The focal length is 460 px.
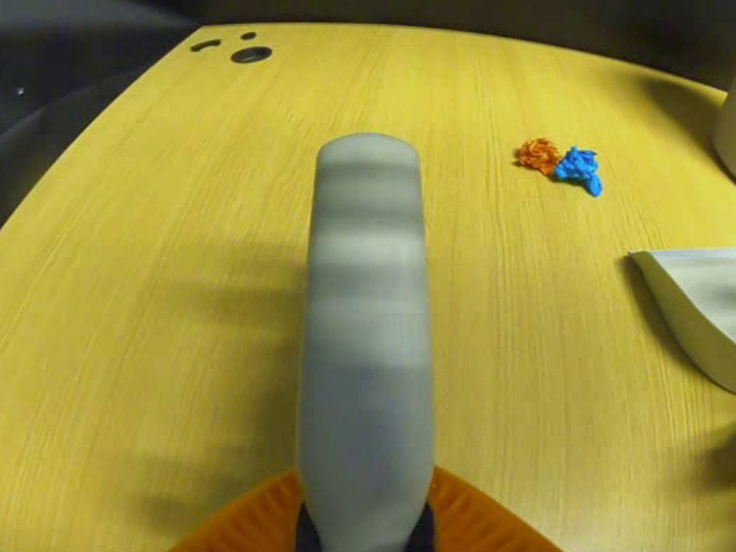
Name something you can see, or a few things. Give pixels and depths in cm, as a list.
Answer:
- paper scraps (562, 162): 35.4 cm
- broom (368, 312): 11.9 cm

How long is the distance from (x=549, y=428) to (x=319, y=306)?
184 millimetres

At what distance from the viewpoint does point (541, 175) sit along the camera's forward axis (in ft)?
1.187

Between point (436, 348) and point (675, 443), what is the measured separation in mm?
176

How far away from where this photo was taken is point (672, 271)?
0.281 m

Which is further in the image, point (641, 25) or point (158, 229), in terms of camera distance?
point (641, 25)

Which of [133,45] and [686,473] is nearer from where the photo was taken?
[686,473]

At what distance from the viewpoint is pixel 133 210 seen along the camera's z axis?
1.071 feet

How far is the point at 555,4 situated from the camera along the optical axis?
451 millimetres

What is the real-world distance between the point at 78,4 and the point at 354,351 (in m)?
0.667

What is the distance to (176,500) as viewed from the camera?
197 millimetres

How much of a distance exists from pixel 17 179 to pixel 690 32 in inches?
39.02

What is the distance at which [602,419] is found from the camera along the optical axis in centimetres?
23.0

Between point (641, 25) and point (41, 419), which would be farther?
point (641, 25)

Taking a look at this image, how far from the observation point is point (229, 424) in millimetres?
227

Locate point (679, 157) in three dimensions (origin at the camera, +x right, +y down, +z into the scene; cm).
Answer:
(34.7, -14.7, 39.2)

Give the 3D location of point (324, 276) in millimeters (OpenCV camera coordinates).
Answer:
(-12, 0, 124)

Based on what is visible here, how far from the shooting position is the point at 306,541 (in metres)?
0.093
